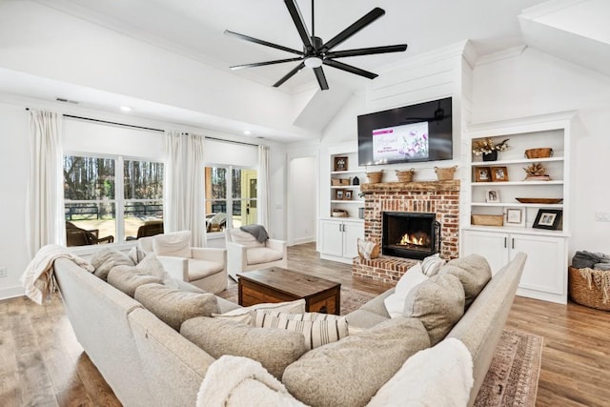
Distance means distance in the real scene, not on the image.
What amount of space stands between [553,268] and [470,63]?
2988 mm

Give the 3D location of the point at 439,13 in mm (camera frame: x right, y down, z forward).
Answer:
(1504, -2116, 3393)

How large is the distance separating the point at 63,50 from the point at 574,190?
250 inches

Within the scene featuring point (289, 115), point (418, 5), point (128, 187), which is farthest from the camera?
point (289, 115)

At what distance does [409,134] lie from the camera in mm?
4570

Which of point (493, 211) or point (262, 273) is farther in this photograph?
point (493, 211)

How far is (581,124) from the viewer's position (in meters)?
3.83

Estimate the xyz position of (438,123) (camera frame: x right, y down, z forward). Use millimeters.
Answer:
(1882, -1125, 4273)

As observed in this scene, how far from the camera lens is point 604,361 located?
2.43 m

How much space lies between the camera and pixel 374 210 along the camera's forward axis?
16.6ft

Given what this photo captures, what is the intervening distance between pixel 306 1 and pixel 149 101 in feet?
7.93

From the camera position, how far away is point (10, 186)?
3.93 metres

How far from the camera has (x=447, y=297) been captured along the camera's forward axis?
1495 mm

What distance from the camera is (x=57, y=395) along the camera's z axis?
6.73 feet

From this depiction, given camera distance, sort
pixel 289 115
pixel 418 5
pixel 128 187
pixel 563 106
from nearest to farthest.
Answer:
pixel 418 5
pixel 563 106
pixel 128 187
pixel 289 115

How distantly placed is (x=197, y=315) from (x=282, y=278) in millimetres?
1807

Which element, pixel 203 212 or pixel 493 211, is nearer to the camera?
pixel 493 211

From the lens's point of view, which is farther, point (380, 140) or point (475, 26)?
point (380, 140)

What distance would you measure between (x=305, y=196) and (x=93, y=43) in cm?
570

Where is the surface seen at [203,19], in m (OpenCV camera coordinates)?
(-1.19, -2.15, 3.56)

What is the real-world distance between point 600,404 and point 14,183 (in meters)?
6.21

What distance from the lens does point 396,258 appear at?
15.7 feet

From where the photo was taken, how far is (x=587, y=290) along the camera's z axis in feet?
11.3
